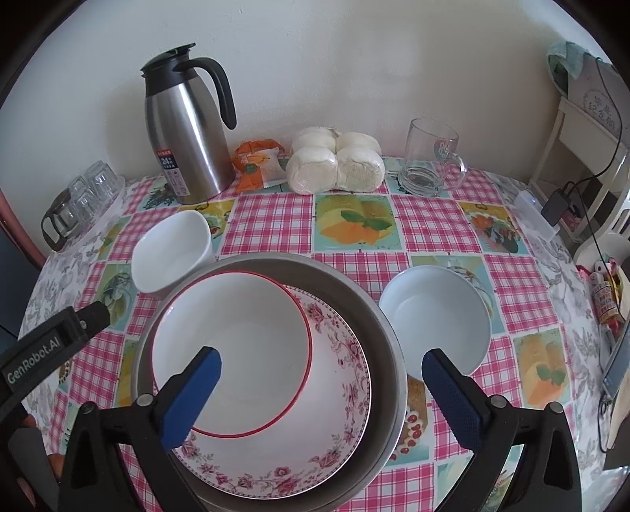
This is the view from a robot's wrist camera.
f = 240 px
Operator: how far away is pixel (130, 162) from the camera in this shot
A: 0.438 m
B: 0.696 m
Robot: A
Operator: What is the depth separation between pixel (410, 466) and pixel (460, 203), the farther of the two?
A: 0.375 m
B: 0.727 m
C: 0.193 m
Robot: C
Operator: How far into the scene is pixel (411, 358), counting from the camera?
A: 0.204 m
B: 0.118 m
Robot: A
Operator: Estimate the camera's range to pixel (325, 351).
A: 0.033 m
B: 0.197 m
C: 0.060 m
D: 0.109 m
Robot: B
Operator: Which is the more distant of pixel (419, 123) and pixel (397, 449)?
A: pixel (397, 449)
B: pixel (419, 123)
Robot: B
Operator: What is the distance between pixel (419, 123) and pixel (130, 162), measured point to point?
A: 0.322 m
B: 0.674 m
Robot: B
